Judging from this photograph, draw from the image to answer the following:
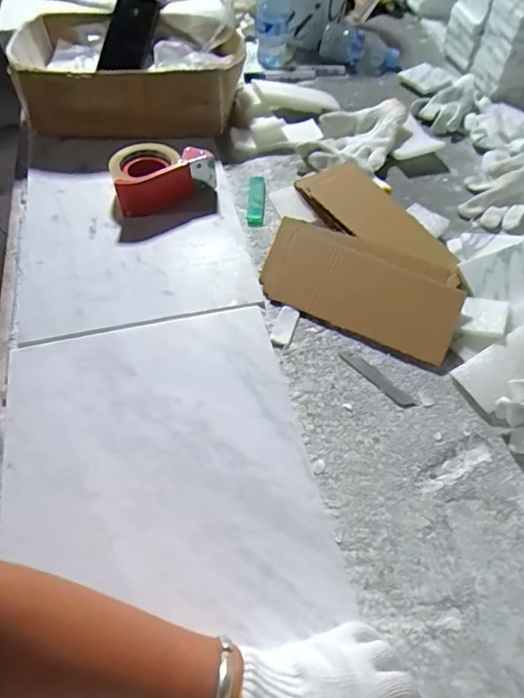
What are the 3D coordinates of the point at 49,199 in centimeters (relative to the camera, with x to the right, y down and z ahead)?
(-31.8, -22.5, 72.9)

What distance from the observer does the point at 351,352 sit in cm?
59.6

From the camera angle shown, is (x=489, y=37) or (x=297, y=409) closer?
(x=297, y=409)

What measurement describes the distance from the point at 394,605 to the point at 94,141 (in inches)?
31.75

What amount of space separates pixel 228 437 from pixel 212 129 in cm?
57.8

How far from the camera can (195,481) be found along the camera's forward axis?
48.8cm

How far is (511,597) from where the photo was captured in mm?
444

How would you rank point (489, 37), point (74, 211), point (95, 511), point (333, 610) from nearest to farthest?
point (333, 610), point (95, 511), point (74, 211), point (489, 37)

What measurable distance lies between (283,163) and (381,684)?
27.76 inches

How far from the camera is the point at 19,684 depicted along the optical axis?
28.2 cm

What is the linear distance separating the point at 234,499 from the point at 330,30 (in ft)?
3.056

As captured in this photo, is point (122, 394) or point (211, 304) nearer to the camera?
point (122, 394)

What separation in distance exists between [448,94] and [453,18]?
0.693 feet

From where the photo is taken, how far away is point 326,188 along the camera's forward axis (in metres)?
0.667

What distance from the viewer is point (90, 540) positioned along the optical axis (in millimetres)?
456

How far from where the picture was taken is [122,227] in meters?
0.703

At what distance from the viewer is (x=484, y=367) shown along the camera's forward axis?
1.848 feet

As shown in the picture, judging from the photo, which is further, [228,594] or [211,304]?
[211,304]

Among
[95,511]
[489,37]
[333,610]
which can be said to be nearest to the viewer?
[333,610]

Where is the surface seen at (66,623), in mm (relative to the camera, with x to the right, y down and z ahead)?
(-119, 167, 296)

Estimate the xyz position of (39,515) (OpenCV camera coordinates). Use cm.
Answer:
(-21.5, 16.0, 46.9)

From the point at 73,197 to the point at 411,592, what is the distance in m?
0.679

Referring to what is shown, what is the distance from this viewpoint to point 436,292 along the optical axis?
611 mm
